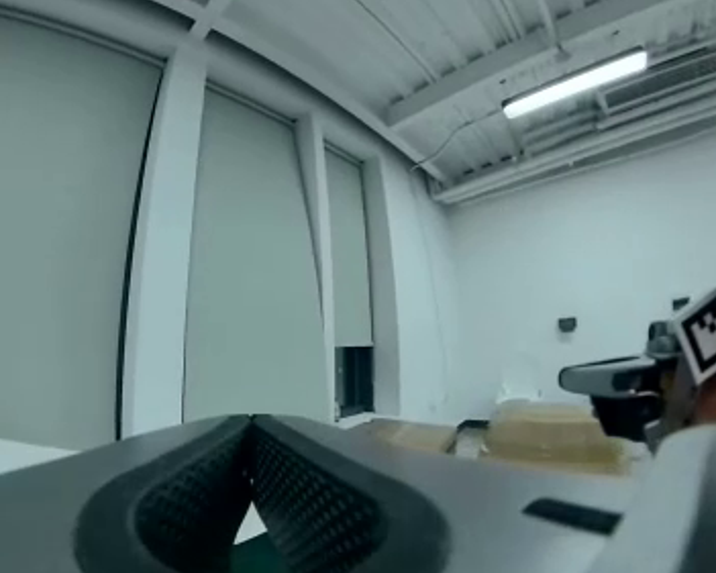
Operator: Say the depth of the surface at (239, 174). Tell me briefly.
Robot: About 1.56 m.
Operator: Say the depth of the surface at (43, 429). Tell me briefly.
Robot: About 0.68 m.
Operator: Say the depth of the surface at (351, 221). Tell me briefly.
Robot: About 2.50 m.
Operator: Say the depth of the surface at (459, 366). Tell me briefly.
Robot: About 3.46 m.
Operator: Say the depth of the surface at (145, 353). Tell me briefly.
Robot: About 0.98 m.
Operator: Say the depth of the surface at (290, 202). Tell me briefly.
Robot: About 1.86 m.
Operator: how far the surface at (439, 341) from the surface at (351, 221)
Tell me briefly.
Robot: Looks like 1.44 m.
